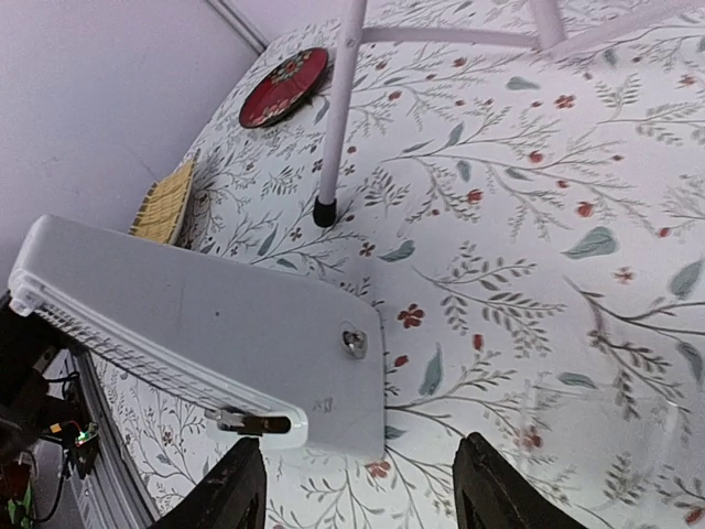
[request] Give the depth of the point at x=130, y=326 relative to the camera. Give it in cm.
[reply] 12.4 centimetres.
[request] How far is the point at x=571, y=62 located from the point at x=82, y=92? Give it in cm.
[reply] 72.6 centimetres.
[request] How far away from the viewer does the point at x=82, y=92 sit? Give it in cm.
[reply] 50.0 centimetres.
